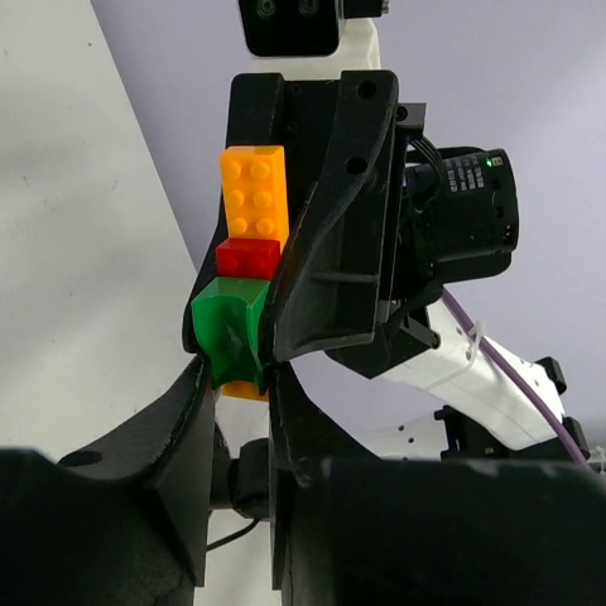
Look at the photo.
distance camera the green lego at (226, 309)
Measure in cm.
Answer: 13
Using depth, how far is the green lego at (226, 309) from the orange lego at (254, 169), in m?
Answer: 0.04
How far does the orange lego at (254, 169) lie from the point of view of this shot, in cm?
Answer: 13
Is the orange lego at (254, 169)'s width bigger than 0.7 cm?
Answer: Yes
